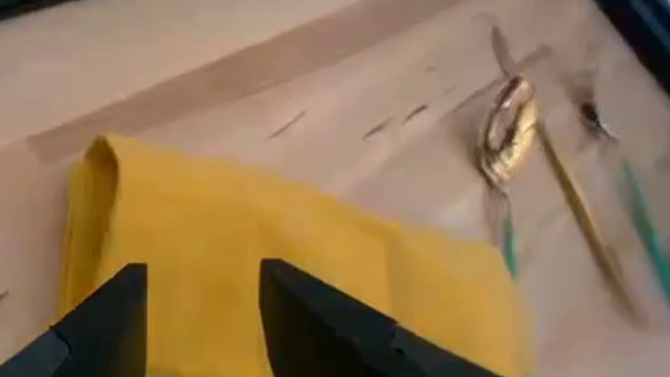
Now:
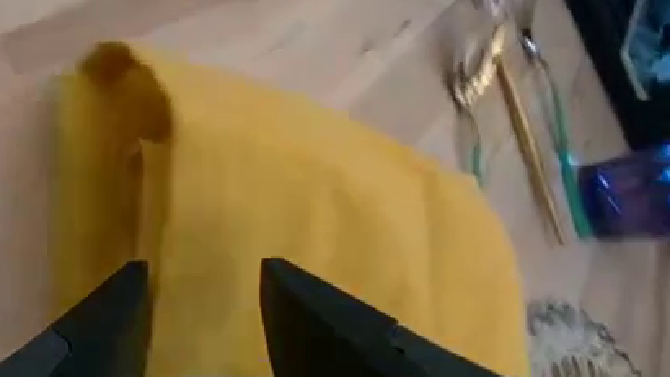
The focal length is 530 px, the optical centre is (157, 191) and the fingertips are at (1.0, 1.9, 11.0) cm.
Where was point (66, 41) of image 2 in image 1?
[80, 139]
